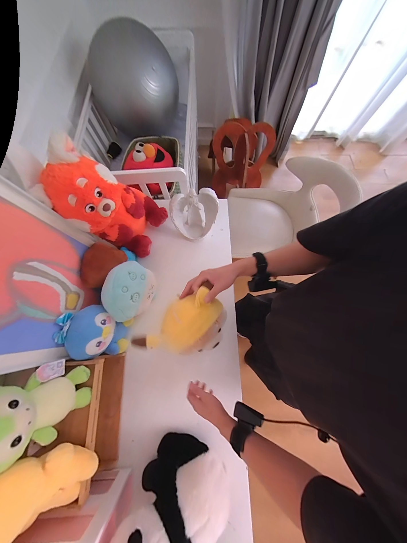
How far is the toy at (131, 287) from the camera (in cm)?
61.2
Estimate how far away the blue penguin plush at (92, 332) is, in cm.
57.4
